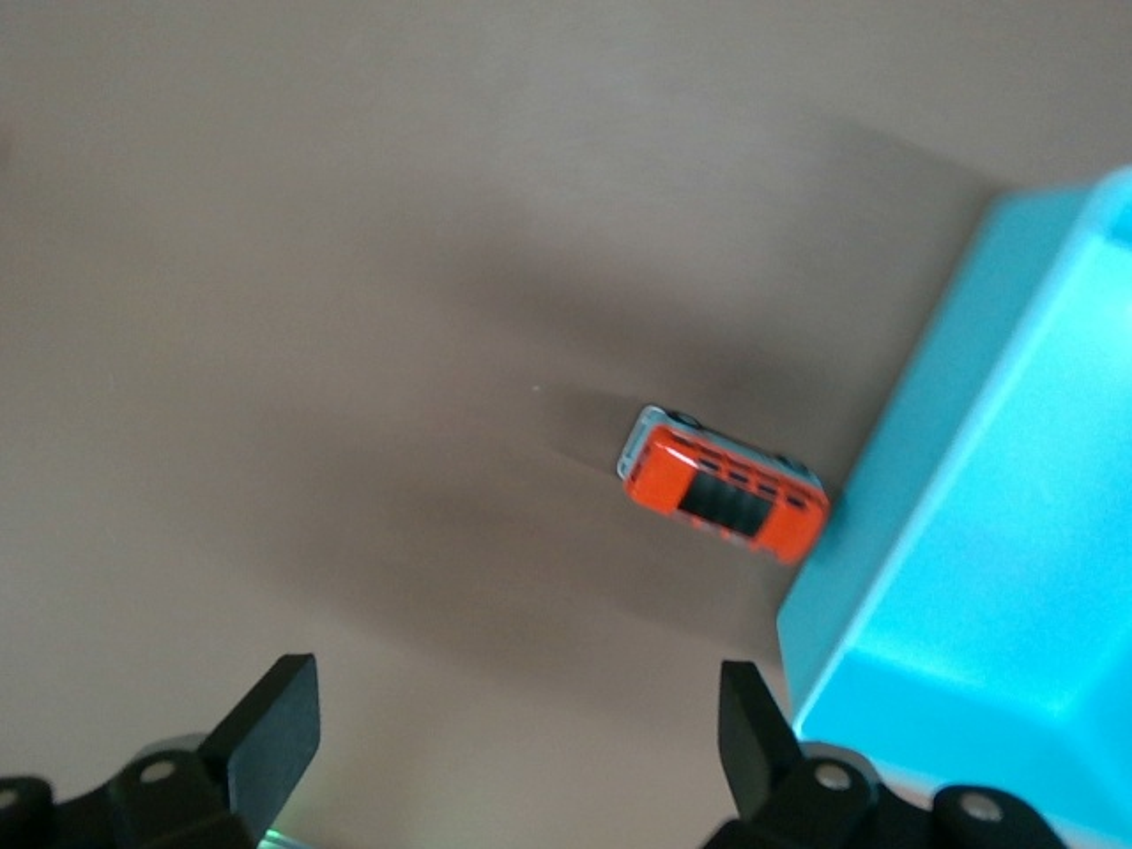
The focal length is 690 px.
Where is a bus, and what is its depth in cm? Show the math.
Location: (726, 499)
Endpoints: (624, 444), (821, 528)
Size in pixels = √((821 − 624)² + (528 − 444)²) = 214 px
True size ≈ 12.3 cm
Distance = focal length × true size / size in pixels = 690 × 12.3 / 214 = 39.7 cm
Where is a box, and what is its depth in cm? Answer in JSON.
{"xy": [991, 531], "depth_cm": 43.0}
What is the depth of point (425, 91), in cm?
37.3
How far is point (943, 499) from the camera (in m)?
0.426
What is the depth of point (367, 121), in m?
0.380
